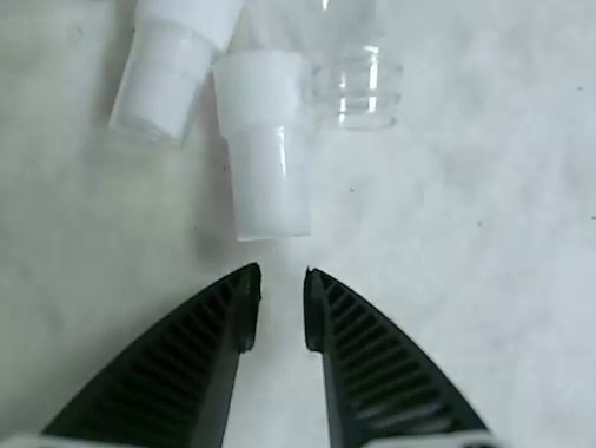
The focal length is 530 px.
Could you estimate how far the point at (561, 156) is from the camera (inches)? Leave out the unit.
6.0
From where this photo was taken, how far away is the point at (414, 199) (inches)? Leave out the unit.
5.7
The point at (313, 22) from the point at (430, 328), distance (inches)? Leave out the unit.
3.5
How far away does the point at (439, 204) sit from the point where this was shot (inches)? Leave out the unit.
5.8
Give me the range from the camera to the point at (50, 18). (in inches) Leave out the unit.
5.2
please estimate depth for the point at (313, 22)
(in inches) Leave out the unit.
5.6
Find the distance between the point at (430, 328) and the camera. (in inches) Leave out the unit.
5.7
